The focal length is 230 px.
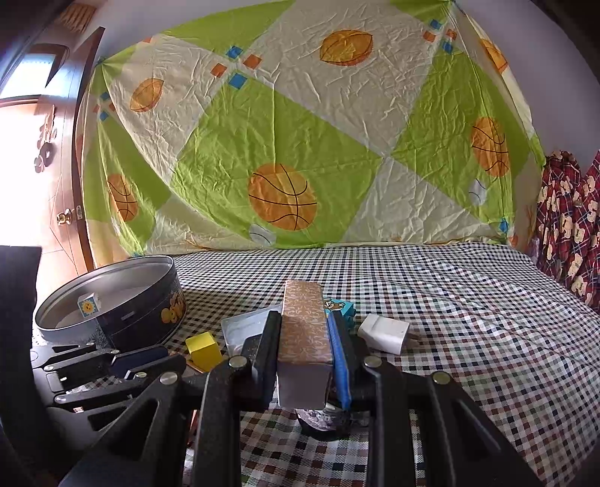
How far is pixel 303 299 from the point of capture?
138 millimetres

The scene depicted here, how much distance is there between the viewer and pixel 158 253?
0.59 meters

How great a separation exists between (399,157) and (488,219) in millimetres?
287

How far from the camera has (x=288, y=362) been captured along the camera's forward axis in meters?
0.09

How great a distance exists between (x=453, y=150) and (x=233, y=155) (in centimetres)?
52.1

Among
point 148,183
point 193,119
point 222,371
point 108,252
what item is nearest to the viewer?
point 222,371

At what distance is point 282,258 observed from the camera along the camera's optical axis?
500 mm

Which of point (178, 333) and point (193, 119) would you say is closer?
point (178, 333)

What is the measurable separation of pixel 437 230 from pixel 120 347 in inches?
24.46

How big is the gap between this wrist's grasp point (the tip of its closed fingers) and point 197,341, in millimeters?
128

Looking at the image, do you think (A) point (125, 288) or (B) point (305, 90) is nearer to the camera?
(A) point (125, 288)

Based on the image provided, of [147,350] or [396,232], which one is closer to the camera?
[147,350]

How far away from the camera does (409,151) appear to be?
43.5cm

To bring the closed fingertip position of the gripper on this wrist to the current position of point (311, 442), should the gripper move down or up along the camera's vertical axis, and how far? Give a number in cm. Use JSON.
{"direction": "down", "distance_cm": 8.9}

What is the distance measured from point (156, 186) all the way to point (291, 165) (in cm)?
39.0

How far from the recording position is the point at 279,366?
89 millimetres

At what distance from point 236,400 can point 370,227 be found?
0.50m

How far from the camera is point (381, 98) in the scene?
403mm

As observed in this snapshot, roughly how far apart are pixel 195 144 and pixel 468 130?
26.61 inches

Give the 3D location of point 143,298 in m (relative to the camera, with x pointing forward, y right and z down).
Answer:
(0.205, -0.173, 0.044)

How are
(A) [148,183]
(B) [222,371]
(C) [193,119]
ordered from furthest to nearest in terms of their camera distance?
(A) [148,183]
(C) [193,119]
(B) [222,371]

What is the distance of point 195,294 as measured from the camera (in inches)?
14.05

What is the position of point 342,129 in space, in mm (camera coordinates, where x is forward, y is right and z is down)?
(439, 86, -278)

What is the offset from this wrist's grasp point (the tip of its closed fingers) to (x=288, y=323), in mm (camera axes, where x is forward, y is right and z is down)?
(-15, -8, -3)

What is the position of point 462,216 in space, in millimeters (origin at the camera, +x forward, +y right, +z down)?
(458, 391, -102)

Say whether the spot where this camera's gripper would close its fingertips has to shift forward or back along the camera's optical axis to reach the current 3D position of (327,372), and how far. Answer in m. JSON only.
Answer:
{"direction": "back", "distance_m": 0.040}

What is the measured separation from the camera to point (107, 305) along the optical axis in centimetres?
29.9
